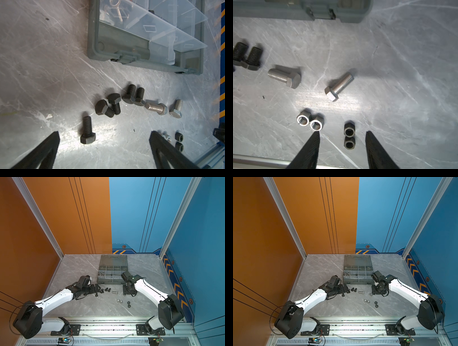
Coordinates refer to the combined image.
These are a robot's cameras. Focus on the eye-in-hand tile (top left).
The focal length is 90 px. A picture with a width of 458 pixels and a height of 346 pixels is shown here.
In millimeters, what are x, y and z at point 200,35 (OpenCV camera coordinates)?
(230, -121, 268)

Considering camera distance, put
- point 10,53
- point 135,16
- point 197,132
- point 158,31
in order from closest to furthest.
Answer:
point 10,53 → point 135,16 → point 158,31 → point 197,132

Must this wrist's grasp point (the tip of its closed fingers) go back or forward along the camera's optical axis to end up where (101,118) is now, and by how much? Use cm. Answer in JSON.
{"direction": "forward", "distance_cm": 7.4}

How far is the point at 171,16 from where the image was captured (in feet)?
0.60

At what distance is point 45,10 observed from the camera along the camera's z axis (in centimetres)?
12.1

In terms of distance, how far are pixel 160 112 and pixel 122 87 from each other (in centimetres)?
11.4

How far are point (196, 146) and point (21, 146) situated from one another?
1.686 ft

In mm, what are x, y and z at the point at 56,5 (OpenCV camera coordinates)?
(-80, -105, 128)

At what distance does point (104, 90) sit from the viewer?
0.17 meters

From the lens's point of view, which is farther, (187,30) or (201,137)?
(201,137)

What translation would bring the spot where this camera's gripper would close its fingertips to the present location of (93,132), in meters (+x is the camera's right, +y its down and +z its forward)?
(-0.023, 0.023, 0.057)

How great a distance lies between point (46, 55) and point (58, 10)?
0.214 feet

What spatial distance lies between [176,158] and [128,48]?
0.17 m

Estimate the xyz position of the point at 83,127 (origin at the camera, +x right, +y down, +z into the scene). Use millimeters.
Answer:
(-45, 62, 143)

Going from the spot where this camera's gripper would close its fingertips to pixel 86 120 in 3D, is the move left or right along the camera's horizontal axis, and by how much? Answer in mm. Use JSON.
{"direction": "left", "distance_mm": 32}

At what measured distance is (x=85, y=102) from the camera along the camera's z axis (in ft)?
0.50

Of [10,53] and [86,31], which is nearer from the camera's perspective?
[10,53]

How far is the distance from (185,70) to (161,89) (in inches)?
2.53

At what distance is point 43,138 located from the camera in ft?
0.41

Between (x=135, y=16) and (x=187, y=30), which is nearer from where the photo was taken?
(x=135, y=16)

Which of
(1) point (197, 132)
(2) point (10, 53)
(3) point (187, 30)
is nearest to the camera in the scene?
(2) point (10, 53)

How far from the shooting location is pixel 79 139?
149 mm

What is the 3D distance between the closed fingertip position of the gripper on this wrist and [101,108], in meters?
0.06

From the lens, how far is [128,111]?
7.94 inches

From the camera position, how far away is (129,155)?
20.5 centimetres

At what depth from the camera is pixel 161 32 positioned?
189 mm

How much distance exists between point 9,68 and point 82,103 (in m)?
0.10
